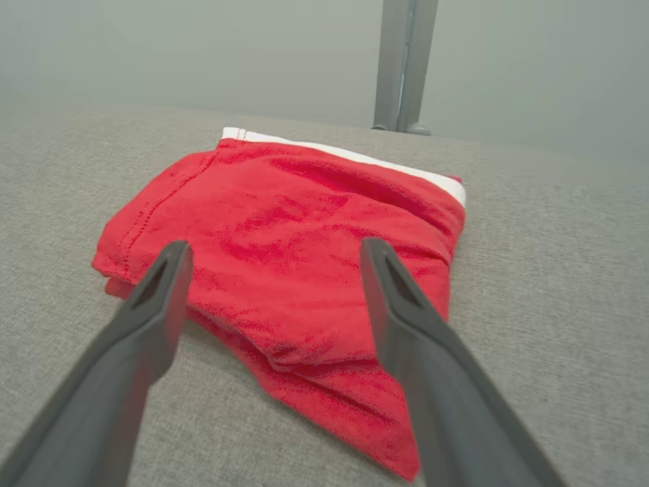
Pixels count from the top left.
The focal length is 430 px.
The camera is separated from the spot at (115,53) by 76 centimeters.
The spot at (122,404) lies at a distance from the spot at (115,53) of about 89 centimeters.
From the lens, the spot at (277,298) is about 18 centimeters away.
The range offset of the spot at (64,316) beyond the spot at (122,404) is 15 centimeters.
